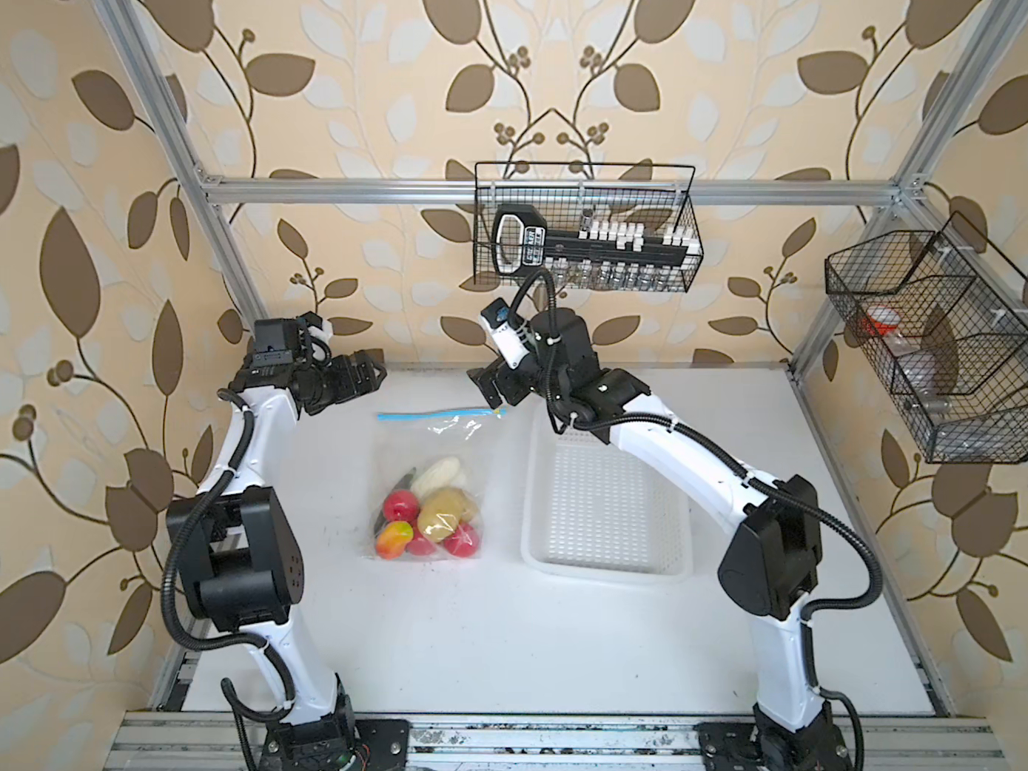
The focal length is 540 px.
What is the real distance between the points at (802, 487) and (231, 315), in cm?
103.8
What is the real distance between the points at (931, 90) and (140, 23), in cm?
116.3
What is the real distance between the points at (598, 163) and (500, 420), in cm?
48.8
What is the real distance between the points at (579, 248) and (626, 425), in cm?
36.5
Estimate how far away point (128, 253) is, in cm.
77.8
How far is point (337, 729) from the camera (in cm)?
66.5
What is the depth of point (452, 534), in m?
0.885
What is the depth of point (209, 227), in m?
0.971
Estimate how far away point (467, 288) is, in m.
1.107
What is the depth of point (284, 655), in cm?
56.8
